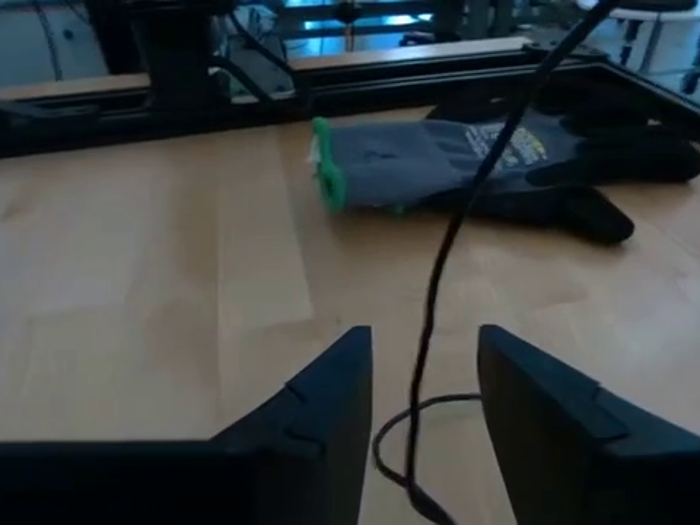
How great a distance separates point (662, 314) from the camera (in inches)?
8.06

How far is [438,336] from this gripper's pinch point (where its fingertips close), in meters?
0.10

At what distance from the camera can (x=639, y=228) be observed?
0.26 meters

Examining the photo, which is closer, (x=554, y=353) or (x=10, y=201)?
(x=554, y=353)

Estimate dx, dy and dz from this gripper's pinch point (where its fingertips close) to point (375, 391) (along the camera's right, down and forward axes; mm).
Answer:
(-8, 32, 76)

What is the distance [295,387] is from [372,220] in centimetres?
20.8

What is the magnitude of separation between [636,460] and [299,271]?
0.20m

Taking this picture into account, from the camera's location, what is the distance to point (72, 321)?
22.7 cm

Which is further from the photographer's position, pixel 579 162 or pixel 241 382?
pixel 579 162

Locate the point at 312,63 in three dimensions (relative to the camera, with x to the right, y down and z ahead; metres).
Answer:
(-0.037, -0.204, 0.486)

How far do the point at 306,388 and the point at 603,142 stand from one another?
29.0 centimetres

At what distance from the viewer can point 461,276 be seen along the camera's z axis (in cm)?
23.3

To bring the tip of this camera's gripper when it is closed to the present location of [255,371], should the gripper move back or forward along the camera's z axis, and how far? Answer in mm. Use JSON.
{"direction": "forward", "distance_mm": 88}

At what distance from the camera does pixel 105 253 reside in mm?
268

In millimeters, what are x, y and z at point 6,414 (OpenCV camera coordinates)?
(-132, 59, 189)

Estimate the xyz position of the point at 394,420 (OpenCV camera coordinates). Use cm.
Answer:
(1.7, 5.8, 17.3)

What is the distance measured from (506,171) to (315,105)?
0.18 metres

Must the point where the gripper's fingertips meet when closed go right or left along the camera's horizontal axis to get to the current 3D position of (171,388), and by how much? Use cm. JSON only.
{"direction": "left", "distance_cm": 8.9}

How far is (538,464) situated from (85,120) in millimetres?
400

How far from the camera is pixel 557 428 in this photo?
0.215 feet

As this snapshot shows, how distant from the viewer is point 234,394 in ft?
0.62

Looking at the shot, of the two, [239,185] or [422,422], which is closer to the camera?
[422,422]

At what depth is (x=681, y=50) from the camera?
8.473 feet

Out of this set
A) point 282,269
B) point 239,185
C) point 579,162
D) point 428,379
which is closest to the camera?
point 428,379

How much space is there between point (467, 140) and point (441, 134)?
0.055ft

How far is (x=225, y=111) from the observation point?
381 mm

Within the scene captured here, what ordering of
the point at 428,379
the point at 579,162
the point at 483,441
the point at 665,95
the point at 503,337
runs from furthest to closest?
the point at 665,95 > the point at 579,162 > the point at 428,379 > the point at 483,441 > the point at 503,337
